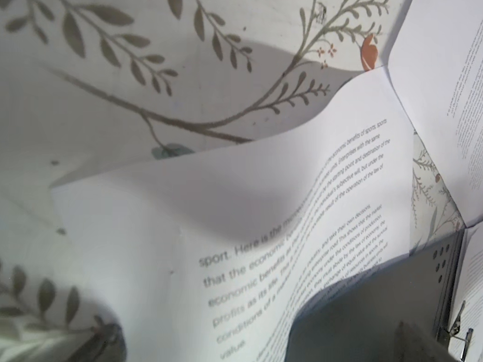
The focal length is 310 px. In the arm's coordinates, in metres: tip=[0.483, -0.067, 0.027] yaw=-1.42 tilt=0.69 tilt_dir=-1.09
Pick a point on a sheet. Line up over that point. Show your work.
Sheet: pixel (211, 239)
Going straight down, the gripper lands at: (210, 290)
Offset right in the image ≈ 0.001 m
Offset up in the image ≈ 0.020 m
Image right, in the arm's axes = (cos(yaw), sin(yaw)) = (cos(-1.42), sin(-1.42)) = (0.150, -0.989)
Image up, in the arm's axes = (-sin(yaw), cos(yaw)) = (0.989, 0.150)
Move = offset right × image right + offset up × image up = 0.001 × (0.150, -0.989) + 0.020 × (0.989, 0.150) = (0.020, 0.002) m
Goal = tip + move = (0.483, -0.067) + (0.020, 0.002) = (0.503, -0.065) m
Length of the move = √(0.020² + 0.002²) = 0.02010 m
Lined up already (within 0.02 m)? 0.02010 ≥ 0.02, so no
